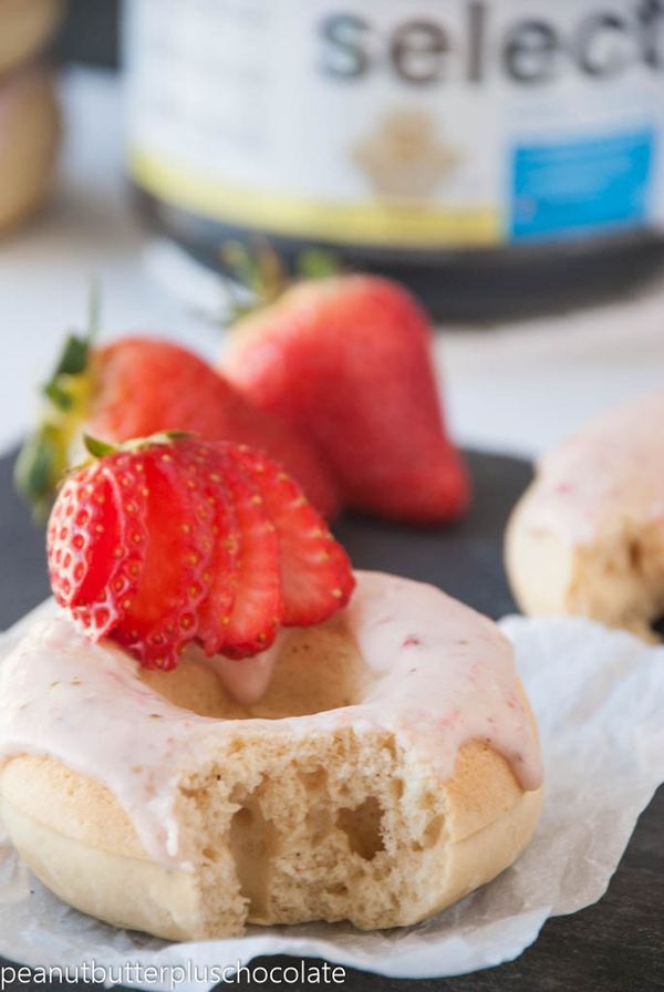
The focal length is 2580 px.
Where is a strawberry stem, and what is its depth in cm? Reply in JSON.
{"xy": [59, 416], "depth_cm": 42.5}
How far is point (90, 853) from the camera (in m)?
0.33
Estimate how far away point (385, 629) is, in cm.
35.7
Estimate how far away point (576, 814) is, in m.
0.36
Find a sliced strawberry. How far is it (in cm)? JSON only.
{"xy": [166, 556], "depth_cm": 34.6}
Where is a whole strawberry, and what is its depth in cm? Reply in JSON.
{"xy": [154, 407], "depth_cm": 42.6}
